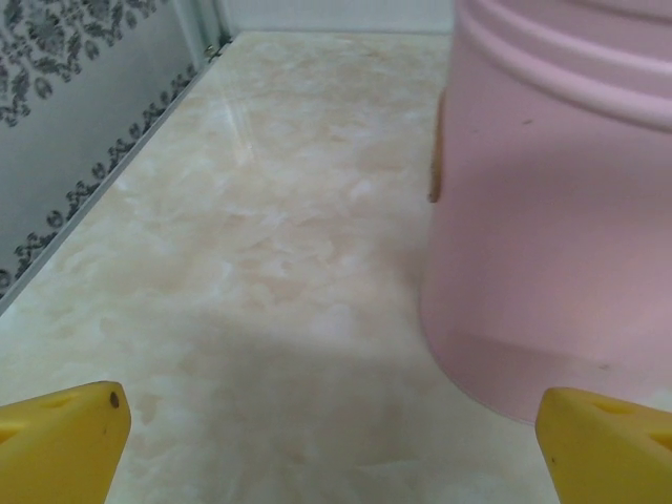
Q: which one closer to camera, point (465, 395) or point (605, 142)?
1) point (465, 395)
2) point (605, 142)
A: 2)
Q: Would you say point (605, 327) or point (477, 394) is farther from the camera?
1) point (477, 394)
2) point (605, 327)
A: 1)
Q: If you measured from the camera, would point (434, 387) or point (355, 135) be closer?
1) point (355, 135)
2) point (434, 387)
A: 2)
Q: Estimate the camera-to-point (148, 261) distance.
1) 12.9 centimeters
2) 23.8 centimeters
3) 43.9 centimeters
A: 2)
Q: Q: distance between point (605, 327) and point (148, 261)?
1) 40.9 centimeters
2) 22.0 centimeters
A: 2)
